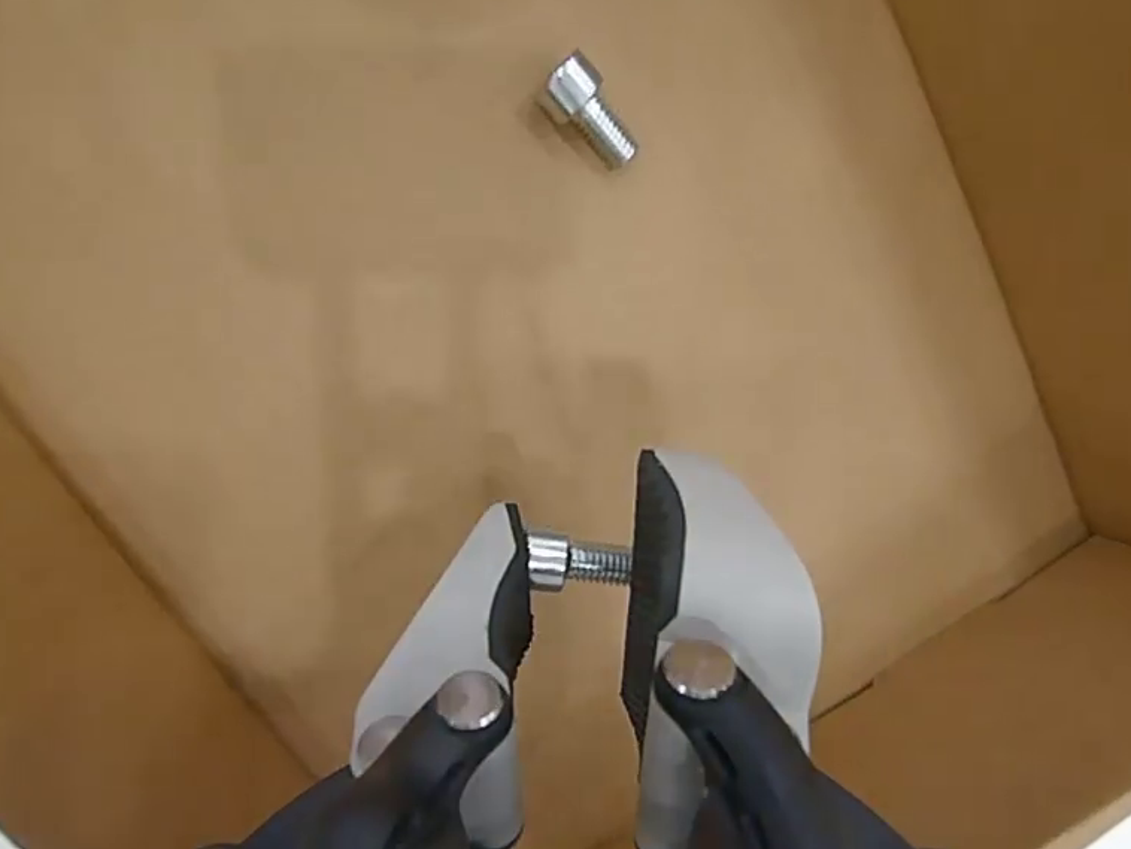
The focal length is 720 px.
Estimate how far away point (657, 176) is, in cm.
16.1
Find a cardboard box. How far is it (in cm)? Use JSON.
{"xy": [1094, 215], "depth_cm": 14.7}
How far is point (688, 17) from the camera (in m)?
0.155
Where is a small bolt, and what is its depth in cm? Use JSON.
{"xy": [570, 96], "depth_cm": 14.7}
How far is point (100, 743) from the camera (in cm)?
12.3
